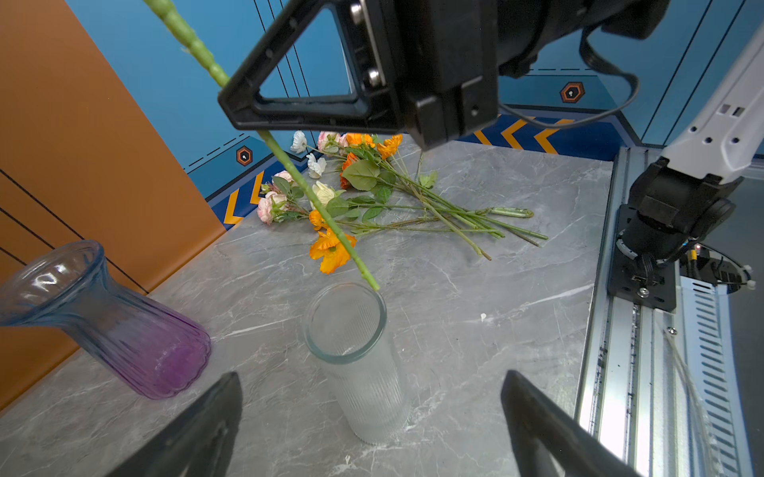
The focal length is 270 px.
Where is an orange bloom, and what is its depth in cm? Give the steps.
Position in the image: (327, 249)
Edges: (318, 239), (338, 267)
Size in the image = sqrt((338 - 318)^2 + (267 - 239)^2) = 34 px
True size: about 4.7 cm
Distance = focal length * true size / size in the image = 270 * 4.7 / 34 = 37.3 cm
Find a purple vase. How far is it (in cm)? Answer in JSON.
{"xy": [65, 293], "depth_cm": 26.2}
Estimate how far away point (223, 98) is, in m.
0.115
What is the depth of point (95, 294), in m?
0.292
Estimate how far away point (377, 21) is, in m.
0.096
